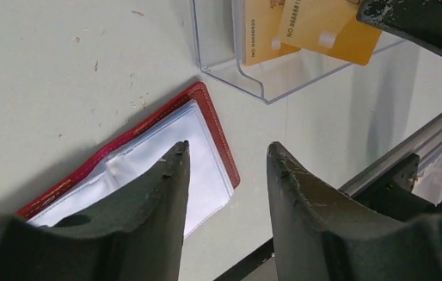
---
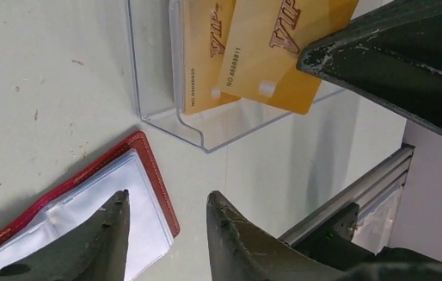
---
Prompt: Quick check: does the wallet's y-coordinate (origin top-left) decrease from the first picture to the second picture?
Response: no

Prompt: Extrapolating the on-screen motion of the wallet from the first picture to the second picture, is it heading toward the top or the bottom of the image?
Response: the bottom

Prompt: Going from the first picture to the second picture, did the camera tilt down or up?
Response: up

